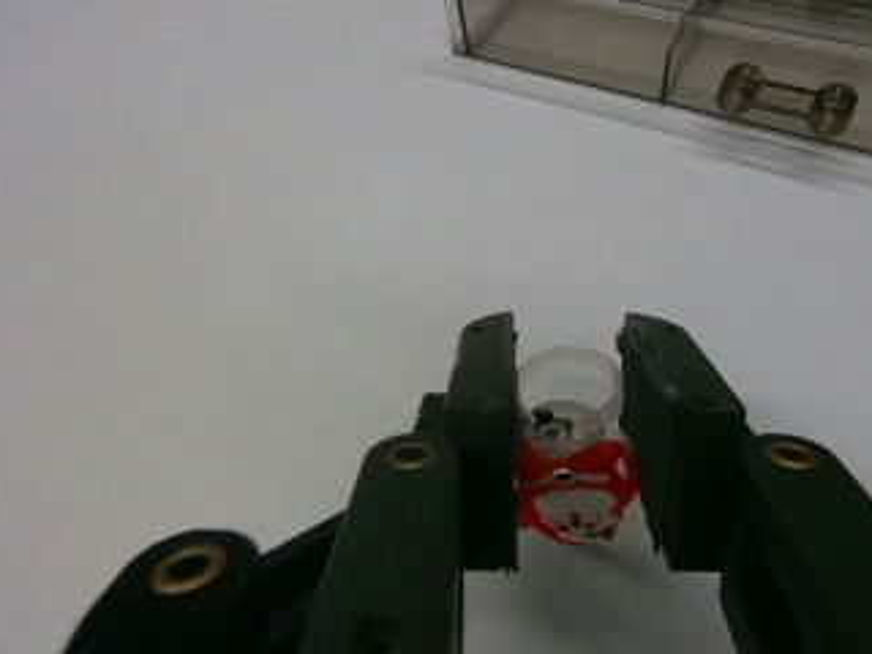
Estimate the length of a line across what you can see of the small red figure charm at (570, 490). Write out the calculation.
Actual size ≈ 1.9 cm
Endpoints: (554, 539), (594, 420)
Size in pixels = √((594 - 554)² + (539 - 420)²) = 126 px
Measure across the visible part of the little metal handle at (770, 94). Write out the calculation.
Actual size ≈ 3.5 cm
Endpoints: (722, 83), (852, 114)
Size in pixels = √((852 - 722)² + (114 - 83)²) = 134 px
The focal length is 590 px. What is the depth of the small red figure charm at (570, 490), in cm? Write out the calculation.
Depth = focal length × actual size / size in pixels = 590 × 1.9 / 126 = 8.9 cm
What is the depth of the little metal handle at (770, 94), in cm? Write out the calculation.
Depth = focal length × actual size / size in pixels = 590 × 3.5 / 134 = 15.4 cm
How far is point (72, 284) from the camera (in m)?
0.16
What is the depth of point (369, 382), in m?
0.14
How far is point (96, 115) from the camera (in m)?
0.21
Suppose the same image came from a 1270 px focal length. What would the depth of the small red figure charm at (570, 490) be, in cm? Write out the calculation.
Depth = focal length × actual size / size in pixels = 1270 × 1.9 / 126 = 19.2 cm
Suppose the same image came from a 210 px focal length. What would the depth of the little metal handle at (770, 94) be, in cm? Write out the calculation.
Depth = focal length × actual size / size in pixels = 210 × 3.5 / 134 = 5.5 cm
